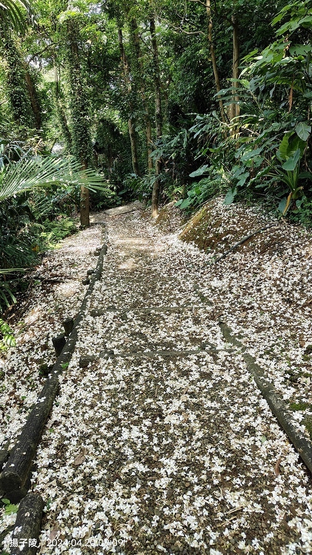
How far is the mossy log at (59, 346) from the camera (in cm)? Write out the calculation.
Endpoints: (58, 334), (58, 356)
Actual span ~ 19.2 cm
Span in pixels = 356 - 334 = 22 px
Focal length ~ 280 px
Distance = focal length * actual span / span in pixels = 280 * 19.2 / 22 = 244.4 cm
